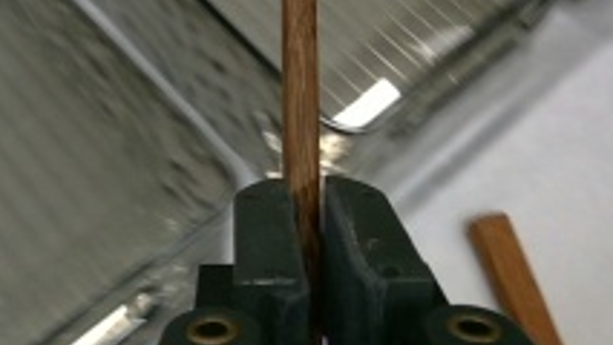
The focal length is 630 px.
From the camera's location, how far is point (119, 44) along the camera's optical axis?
0.271 metres

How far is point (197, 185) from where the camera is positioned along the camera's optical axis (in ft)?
0.809

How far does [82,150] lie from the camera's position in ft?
0.803

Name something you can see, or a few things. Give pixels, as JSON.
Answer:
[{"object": "thin brown wooden chopstick", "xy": [300, 15]}]

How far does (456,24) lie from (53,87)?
0.607ft

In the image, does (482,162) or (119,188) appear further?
(482,162)

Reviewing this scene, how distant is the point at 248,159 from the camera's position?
247mm

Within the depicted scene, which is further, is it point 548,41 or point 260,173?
point 548,41

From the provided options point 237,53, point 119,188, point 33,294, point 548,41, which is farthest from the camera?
point 548,41

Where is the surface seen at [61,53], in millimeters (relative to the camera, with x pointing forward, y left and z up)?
(264, 106, 52)

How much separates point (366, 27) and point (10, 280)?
18.8cm

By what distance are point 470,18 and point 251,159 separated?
0.437 feet

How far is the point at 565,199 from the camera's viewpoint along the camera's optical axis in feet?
0.882

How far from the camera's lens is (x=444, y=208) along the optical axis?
0.259m

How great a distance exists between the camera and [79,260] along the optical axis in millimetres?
226

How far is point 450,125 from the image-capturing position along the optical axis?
27.7 cm

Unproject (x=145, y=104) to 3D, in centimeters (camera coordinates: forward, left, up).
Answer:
(25.9, 6.8, 2.8)
